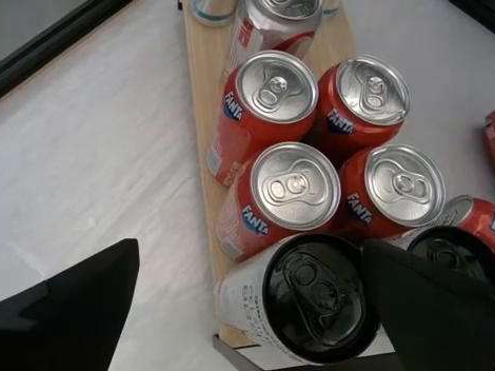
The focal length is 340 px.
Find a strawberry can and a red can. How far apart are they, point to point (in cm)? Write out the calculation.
Strawberry can: at (281, 200), depth ~ 19.3 cm
Red can: at (268, 115), depth ~ 21.0 cm
Gap across the image ~ 5.2 cm
Depth gap = 21.0 - 19.3 = 1.7 cm
Distance = sqrt(gap across the image**2 + depth gap**2) = sqrt(5.2**2 + 1.7**2) = 5.5 cm
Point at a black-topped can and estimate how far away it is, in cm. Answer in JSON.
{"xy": [291, 296], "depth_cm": 14.5}
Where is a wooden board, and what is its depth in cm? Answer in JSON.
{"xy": [333, 46], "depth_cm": 39.2}
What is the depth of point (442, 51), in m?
0.473
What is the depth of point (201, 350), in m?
0.314
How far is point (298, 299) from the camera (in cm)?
14.5
